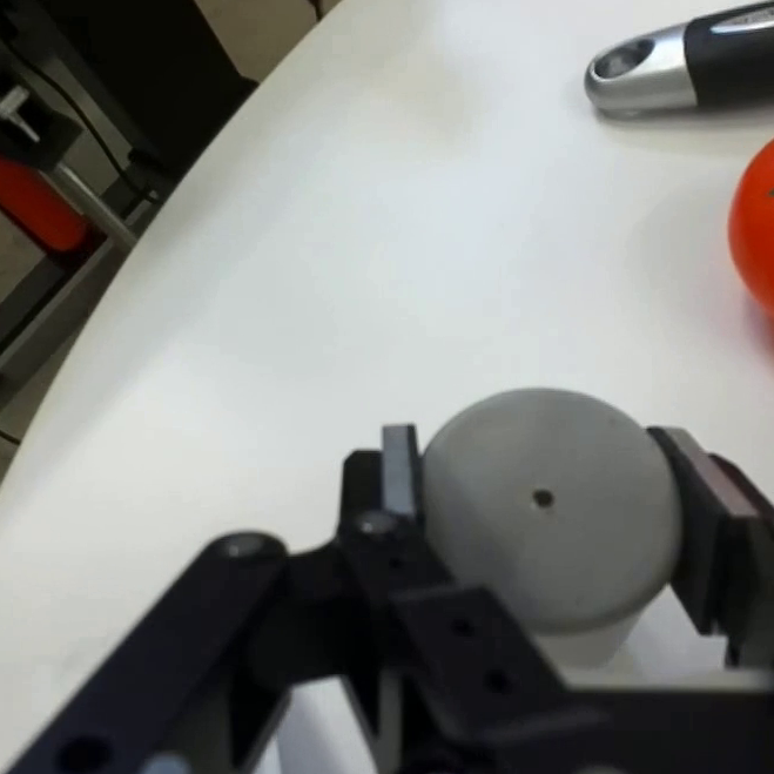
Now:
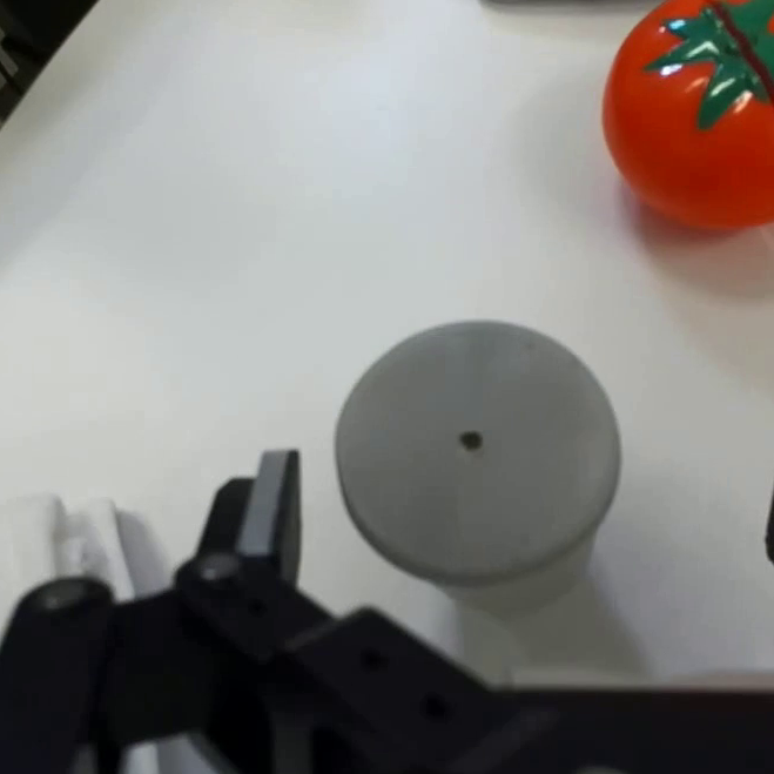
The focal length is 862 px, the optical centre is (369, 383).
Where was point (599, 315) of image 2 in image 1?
[729, 429]
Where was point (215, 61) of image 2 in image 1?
[337, 178]
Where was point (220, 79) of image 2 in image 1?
[341, 195]
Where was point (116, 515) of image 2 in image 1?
hidden
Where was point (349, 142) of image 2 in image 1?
[468, 255]
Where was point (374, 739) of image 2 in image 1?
on the gripper
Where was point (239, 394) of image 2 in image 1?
hidden
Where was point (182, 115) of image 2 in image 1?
[306, 229]
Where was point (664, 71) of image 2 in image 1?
out of view
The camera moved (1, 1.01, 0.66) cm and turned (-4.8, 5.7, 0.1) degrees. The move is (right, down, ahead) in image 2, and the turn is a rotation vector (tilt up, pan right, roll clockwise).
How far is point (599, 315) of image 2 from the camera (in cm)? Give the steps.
In image 1: (729, 429)
Lens distortion: small
Without the rotation = (729, 429) rotated by (4.8, -5.7, -0.1) degrees = (632, 356)
Shift in y = 356 - 315 = 41 px
Pixels from centre = 356 - 383 = -27 px
Depth = (focal length * move down - pixels from centre * move ahead) / shift = (862 * 1.01 - (-27) * 0.66) / 41 = (870.62 - (-17.82)) / 41 = 888.44 / 41 = 21.7 cm
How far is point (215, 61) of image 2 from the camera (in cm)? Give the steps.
In image 1: (337, 178)
Lens distortion: small
Without the rotation = (337, 178) rotated by (4.8, -5.7, -0.1) degrees = (248, 98)
Shift in y = 98 - 61 = 37 px
Pixels from centre = 98 - 383 = -285 px
Depth = (focal length * move down - pixels from centre * move ahead) / shift = (862 * 1.01 - (-285) * 0.66) / 37 = (870.62 - (-188.1)) / 37 = 1058.72 / 37 = 28.6 cm
